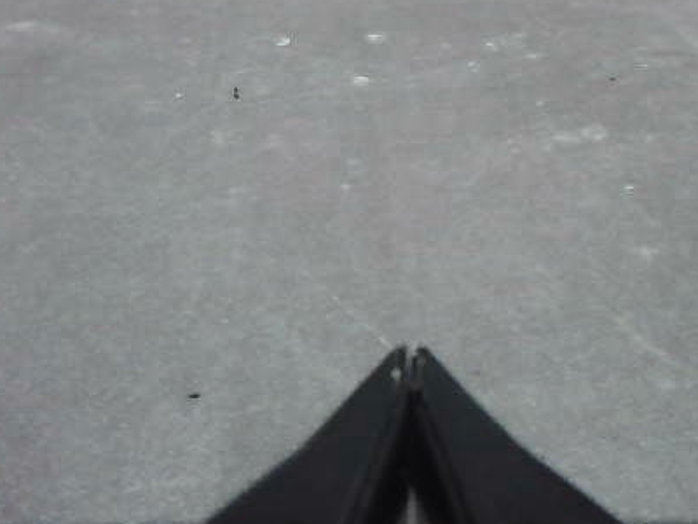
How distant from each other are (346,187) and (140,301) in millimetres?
115

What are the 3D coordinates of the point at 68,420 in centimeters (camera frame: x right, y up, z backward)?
(-9.3, -5.2, -27.8)

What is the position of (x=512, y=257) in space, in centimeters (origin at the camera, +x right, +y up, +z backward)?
(7.0, 0.2, -33.9)

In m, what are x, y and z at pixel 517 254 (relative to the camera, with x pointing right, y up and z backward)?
(0.073, 0.003, -0.341)

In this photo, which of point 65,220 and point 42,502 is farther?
point 65,220

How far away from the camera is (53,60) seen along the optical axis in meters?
0.517

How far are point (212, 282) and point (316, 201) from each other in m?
0.072

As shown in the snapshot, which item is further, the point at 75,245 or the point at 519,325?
the point at 75,245

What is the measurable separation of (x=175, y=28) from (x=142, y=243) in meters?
0.257

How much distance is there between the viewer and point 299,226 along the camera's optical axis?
36.3 centimetres

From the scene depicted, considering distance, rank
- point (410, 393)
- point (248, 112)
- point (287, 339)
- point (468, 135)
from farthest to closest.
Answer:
point (248, 112)
point (468, 135)
point (287, 339)
point (410, 393)

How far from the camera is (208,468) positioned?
258mm

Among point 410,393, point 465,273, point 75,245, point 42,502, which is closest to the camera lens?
point 410,393

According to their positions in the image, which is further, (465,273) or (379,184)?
(379,184)

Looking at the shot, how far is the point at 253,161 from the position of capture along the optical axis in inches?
16.09

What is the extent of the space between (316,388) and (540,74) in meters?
0.291

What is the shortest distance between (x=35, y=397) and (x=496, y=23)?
406mm

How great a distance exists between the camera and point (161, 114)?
45.5 cm

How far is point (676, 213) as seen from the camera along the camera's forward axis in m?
0.361

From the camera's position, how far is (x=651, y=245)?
1.122 ft

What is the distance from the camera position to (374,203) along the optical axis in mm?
376

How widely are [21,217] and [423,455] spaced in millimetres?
315

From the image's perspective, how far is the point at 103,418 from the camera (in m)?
0.277
